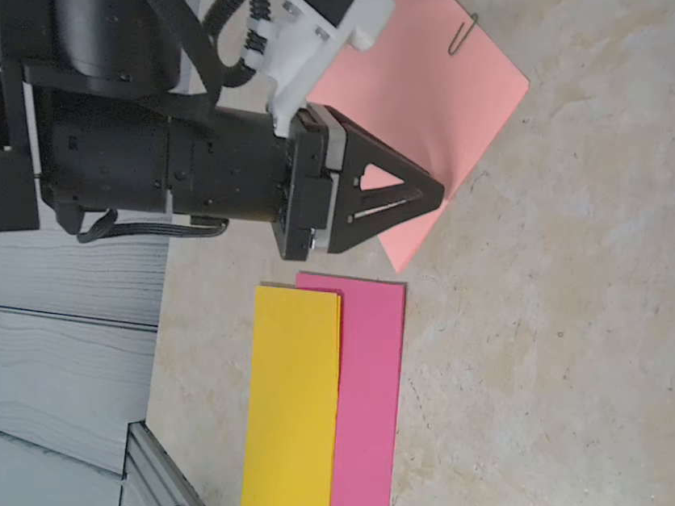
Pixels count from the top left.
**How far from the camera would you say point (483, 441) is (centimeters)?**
approximately 30.2 centimeters

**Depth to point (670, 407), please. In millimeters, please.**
approximately 214 millimeters

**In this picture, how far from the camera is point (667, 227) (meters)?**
approximately 0.220 meters

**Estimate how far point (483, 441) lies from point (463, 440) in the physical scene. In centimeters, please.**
approximately 1.6 centimeters

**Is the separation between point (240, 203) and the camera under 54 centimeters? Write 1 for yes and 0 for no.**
1

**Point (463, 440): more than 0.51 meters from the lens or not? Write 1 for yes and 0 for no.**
0

